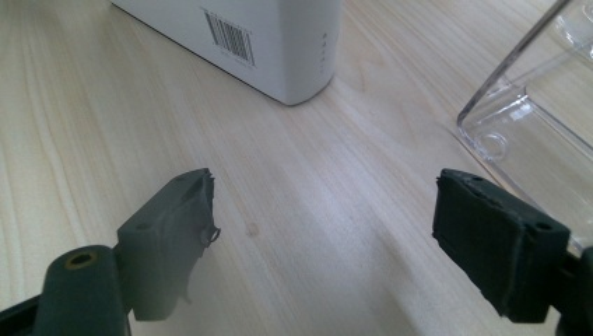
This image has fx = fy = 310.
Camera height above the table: 5.2 inches
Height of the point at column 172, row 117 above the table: 0.0 inches
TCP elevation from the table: 1.1 inches
